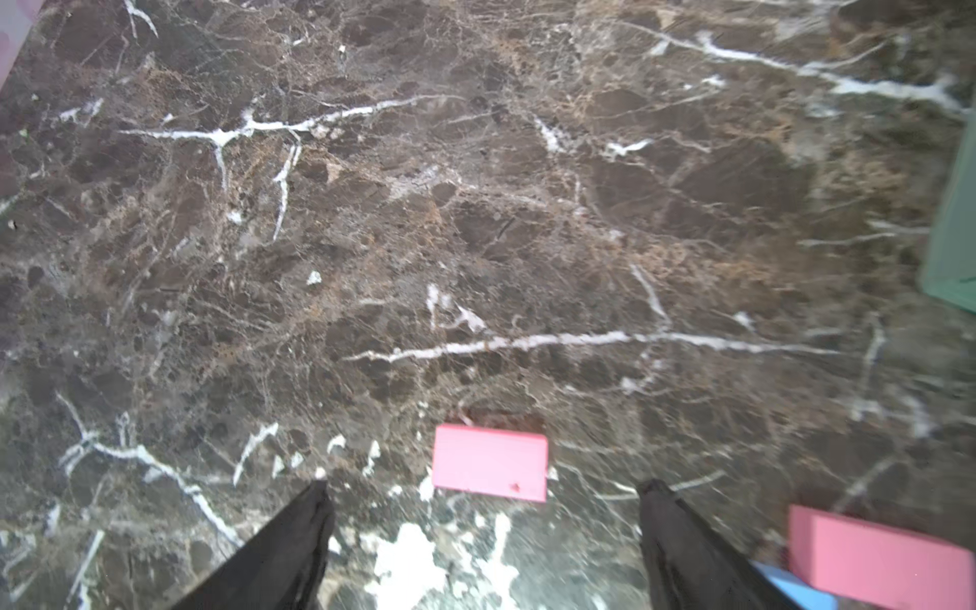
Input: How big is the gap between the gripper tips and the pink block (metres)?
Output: Roughly 0.089 m
